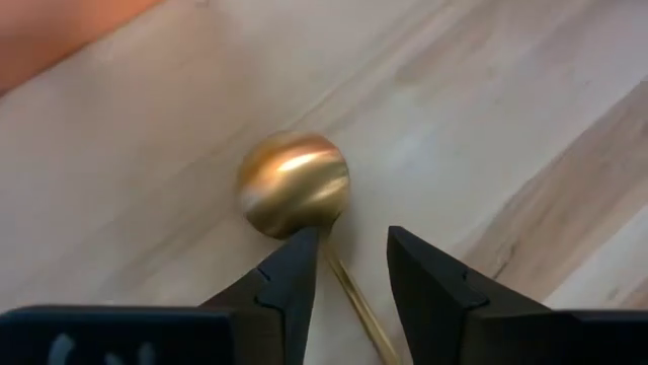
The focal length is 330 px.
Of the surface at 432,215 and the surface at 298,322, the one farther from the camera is the surface at 432,215.
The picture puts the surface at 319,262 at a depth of 123 mm.
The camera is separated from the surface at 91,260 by 111 mm.
